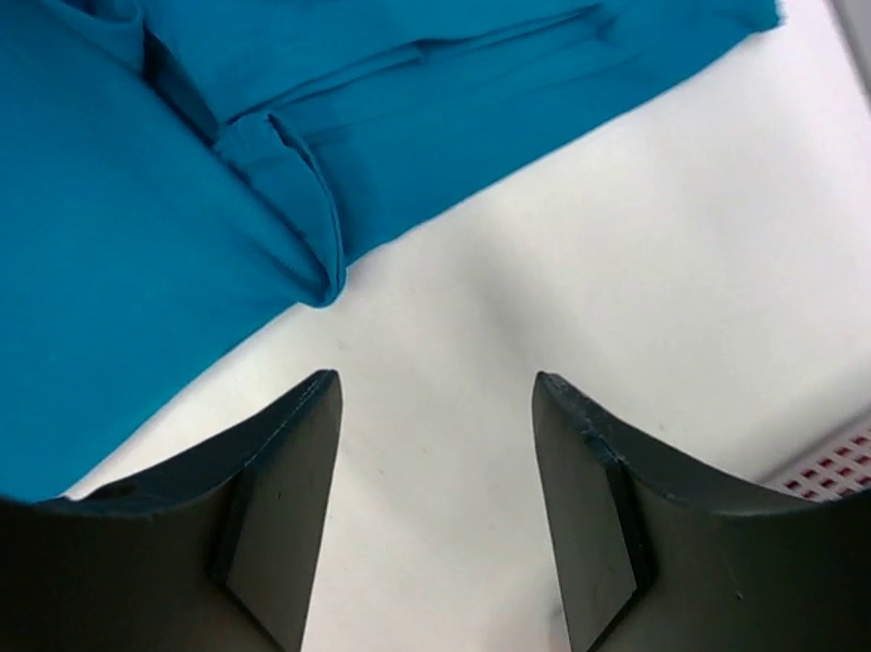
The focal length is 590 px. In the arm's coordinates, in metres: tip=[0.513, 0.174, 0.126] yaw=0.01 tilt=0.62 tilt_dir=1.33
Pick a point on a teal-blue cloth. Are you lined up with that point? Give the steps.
Teal-blue cloth: pixel (355, 88)
Where the gripper would land if lowered straight down: (391, 281)
Offset right in the picture ~ -0.012 m
Offset up in the picture ~ 0.081 m
Picture right, in the arm's axes = (cos(yaw), sin(yaw)) = (cos(0.01), sin(0.01)) = (1.000, 0.010)
Picture up, in the arm's axes = (-sin(yaw), cos(yaw)) = (-0.010, 1.000)
Move = offset right * picture right + offset up * picture up = -0.012 * (1.000, 0.010) + 0.081 * (-0.010, 1.000) = (-0.013, 0.081) m
Target = tip + move = (0.513, 0.174) + (-0.013, 0.081) = (0.500, 0.255) m
Length of the move = sqrt((-0.013)**2 + 0.081**2) = 0.082 m
Lined up (within 0.02 m)? 0.082 >= 0.02, so no
